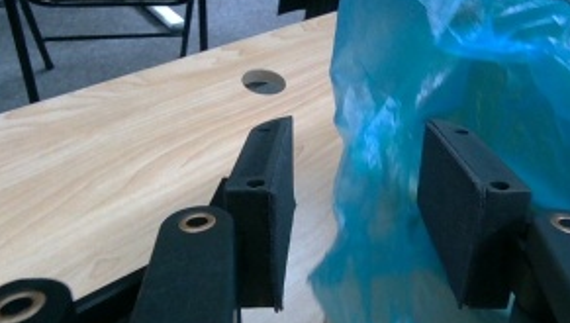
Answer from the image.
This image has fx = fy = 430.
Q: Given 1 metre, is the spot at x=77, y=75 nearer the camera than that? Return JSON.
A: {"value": false}
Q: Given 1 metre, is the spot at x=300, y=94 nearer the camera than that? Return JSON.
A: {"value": true}
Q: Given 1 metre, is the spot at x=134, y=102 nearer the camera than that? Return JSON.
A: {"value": true}
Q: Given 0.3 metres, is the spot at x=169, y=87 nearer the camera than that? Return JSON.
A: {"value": false}
